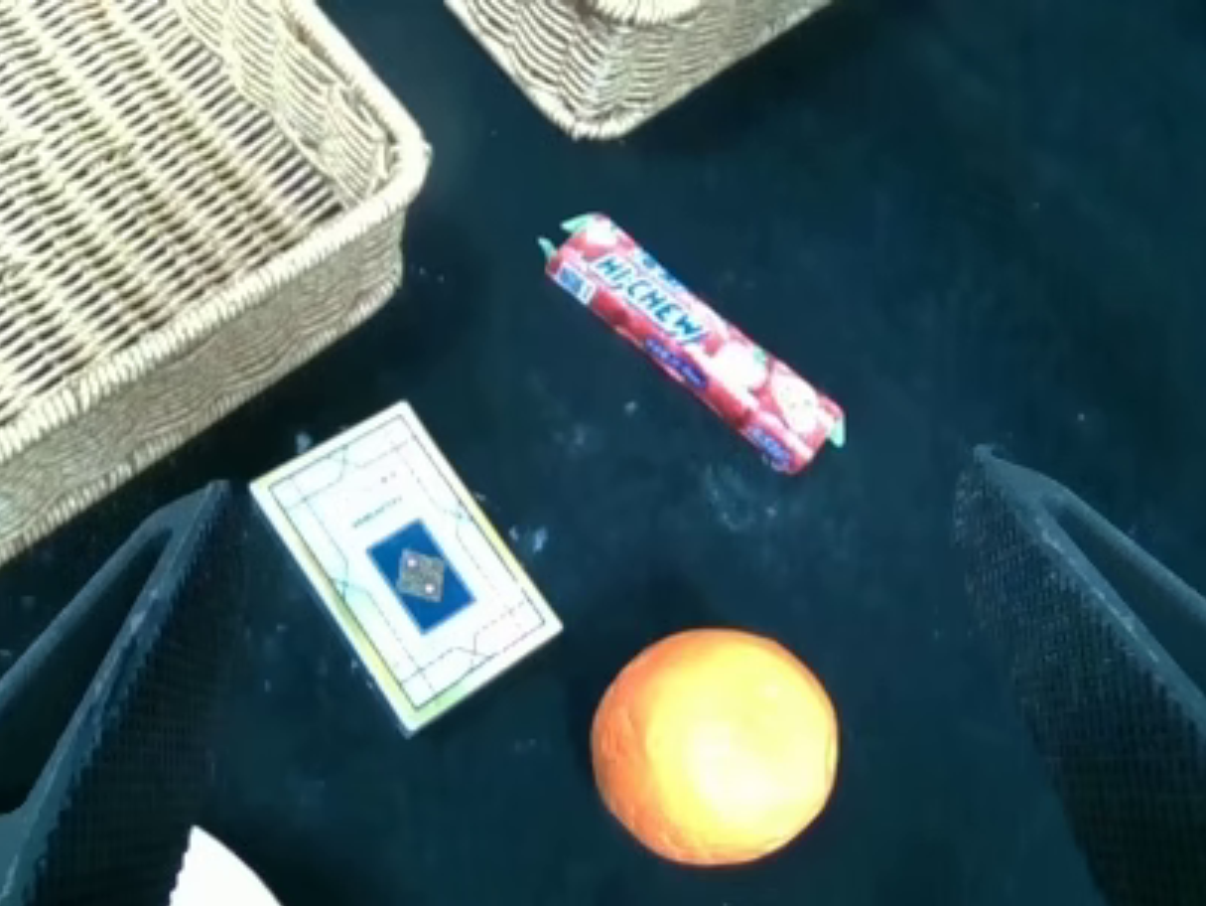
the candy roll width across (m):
0.03
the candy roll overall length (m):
0.12
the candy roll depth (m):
0.36
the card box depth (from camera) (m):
0.31
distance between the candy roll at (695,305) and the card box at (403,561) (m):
0.15
